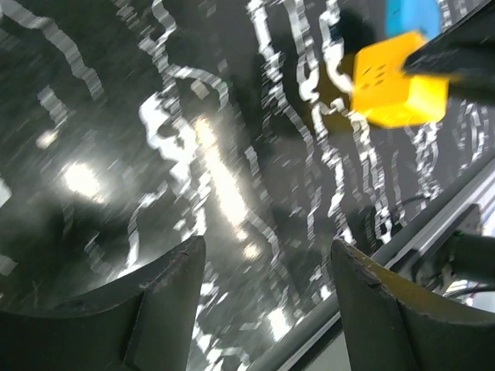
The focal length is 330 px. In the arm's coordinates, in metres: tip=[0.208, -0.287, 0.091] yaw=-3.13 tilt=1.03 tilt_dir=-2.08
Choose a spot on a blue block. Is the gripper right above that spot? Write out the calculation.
Blue block: pixel (408, 16)
Where the gripper would land: (188, 233)
Offset right in the image ≈ 0.169 m
Offset up in the image ≈ 0.175 m
Image right, in the arm's axes = (cos(yaw), sin(yaw)) = (cos(-3.13), sin(-3.13)) = (-1.000, -0.012)
Image up, in the arm's axes = (-sin(yaw), cos(yaw)) = (0.012, -1.000)
Move = offset right × image right + offset up × image up = 0.169 × (-1.000, -0.012) + 0.175 × (0.012, -1.000) = (-0.167, -0.177) m
Goal = tip + move = (0.208, -0.287) + (-0.167, -0.177) = (0.041, -0.464) m
Distance to move = √((-0.167)² + (-0.177)²) = 0.243 m
Lined up (within 0.02 m)? 0.243 ≥ 0.02, so no
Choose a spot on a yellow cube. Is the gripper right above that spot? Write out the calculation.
Yellow cube: pixel (393, 98)
Where the gripper would land: (188, 233)
Offset right in the image ≈ 0.156 m
Offset up in the image ≈ 0.106 m
Image right, in the arm's axes = (cos(yaw), sin(yaw)) = (cos(-3.13), sin(-3.13)) = (-1.000, -0.012)
Image up, in the arm's axes = (-sin(yaw), cos(yaw)) = (0.012, -1.000)
Move = offset right × image right + offset up × image up = 0.156 × (-1.000, -0.012) + 0.106 × (0.012, -1.000) = (-0.155, -0.108) m
Goal = tip + move = (0.208, -0.287) + (-0.155, -0.108) = (0.053, -0.395) m
Distance to move = √((-0.155)² + (-0.108)²) = 0.189 m
Lined up (within 0.02 m)? 0.189 ≥ 0.02, so no
